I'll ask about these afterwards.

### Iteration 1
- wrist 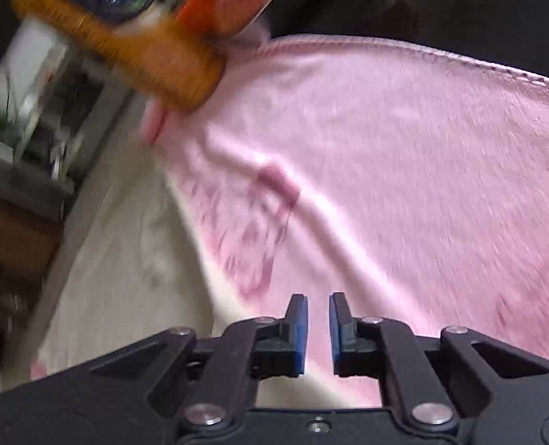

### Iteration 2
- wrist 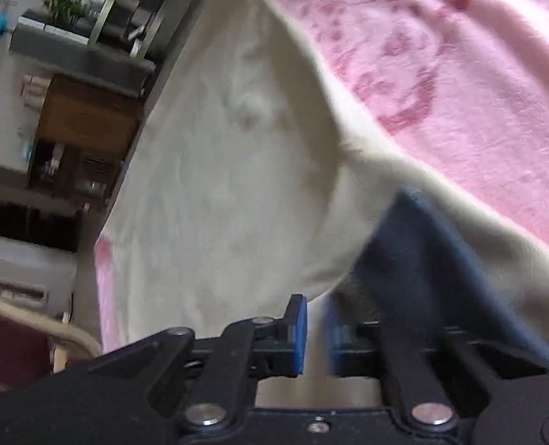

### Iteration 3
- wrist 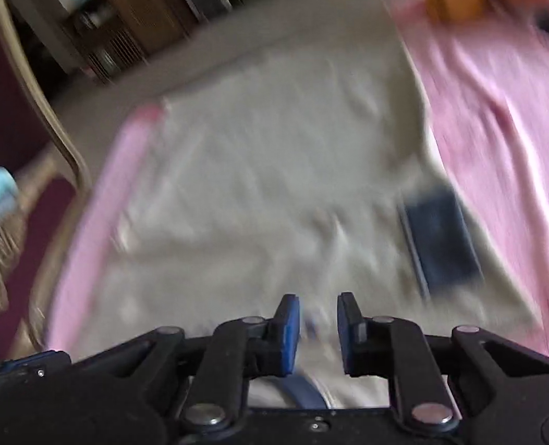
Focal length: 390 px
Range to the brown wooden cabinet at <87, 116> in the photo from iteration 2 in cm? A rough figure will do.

about 204 centimetres

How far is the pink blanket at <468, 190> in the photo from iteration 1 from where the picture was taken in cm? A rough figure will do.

about 17 centimetres

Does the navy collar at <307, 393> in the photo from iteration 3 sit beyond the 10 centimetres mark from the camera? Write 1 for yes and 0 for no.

1

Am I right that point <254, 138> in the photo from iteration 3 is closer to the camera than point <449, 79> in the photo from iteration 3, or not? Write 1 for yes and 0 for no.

0

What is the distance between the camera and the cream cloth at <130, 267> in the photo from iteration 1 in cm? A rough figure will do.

about 38 centimetres

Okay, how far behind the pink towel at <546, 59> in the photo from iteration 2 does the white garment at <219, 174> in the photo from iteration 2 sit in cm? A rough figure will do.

about 18 centimetres

